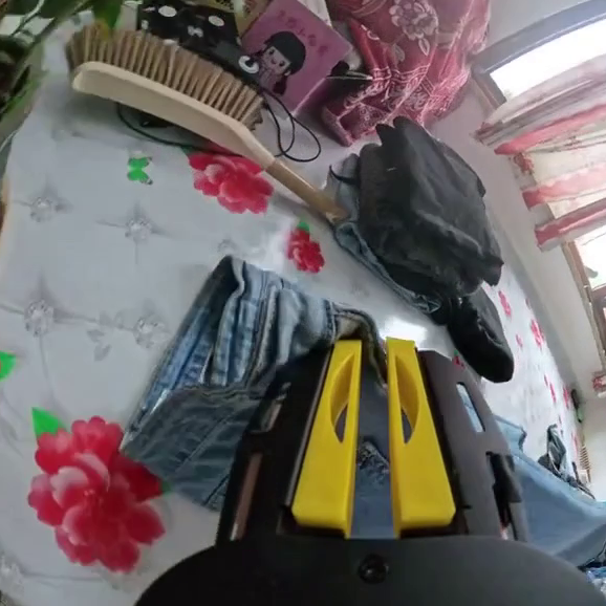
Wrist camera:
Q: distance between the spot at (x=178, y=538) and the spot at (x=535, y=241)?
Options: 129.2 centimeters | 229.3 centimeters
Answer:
229.3 centimeters
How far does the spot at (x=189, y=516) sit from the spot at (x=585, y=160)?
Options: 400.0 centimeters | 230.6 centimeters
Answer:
230.6 centimeters
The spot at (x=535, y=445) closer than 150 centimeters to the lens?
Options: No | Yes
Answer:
Yes
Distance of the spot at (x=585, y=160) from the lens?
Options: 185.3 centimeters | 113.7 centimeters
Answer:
113.7 centimeters
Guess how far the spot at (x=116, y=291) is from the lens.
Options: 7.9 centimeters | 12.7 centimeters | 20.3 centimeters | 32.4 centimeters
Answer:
32.4 centimeters
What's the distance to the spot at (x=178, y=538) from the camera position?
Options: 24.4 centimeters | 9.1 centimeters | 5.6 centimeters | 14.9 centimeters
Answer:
24.4 centimeters
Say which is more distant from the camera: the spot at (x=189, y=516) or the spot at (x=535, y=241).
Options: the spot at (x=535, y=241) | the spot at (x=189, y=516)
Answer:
the spot at (x=535, y=241)
